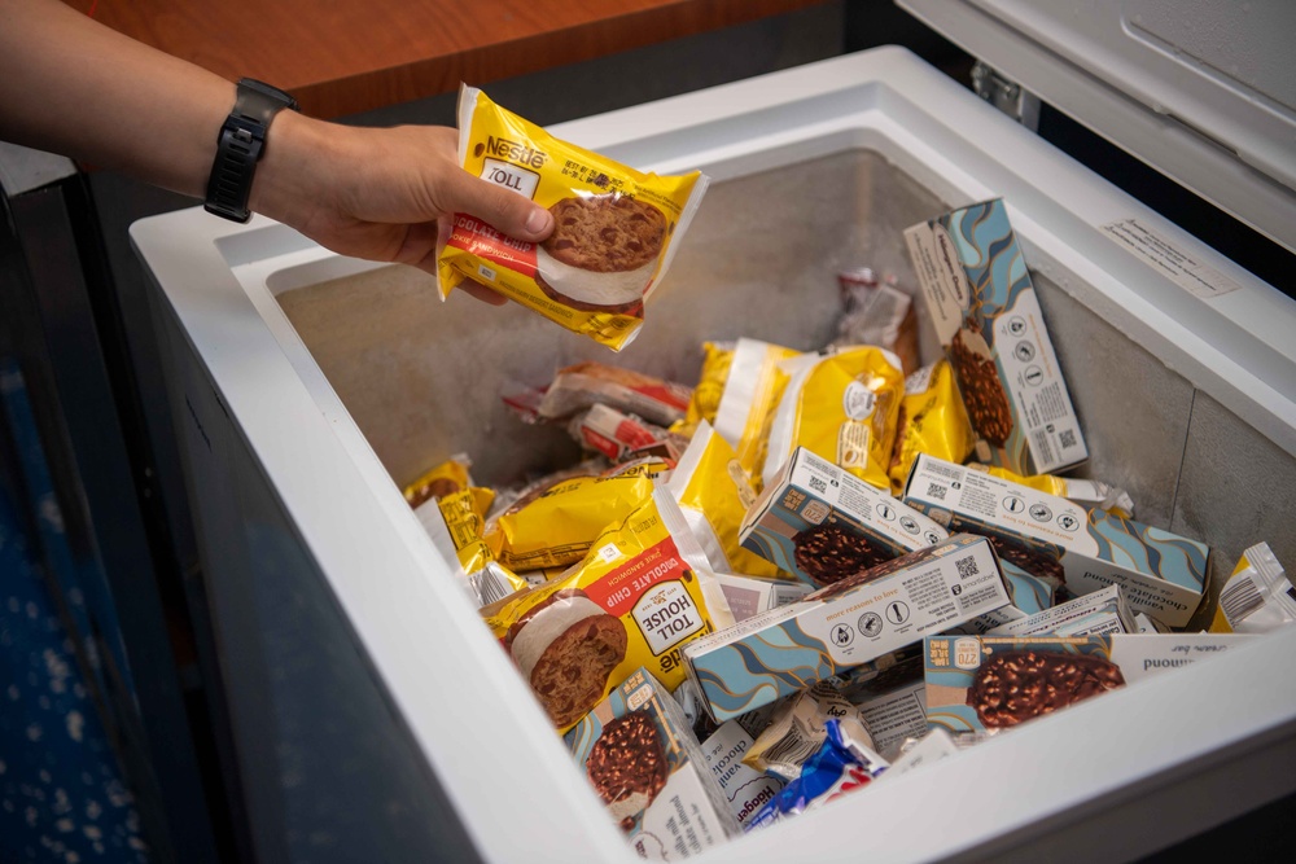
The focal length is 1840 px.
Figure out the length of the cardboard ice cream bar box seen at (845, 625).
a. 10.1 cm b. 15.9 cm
b.
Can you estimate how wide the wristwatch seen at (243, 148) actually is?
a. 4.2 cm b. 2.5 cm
b.
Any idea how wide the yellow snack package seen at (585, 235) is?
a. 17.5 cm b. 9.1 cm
b.
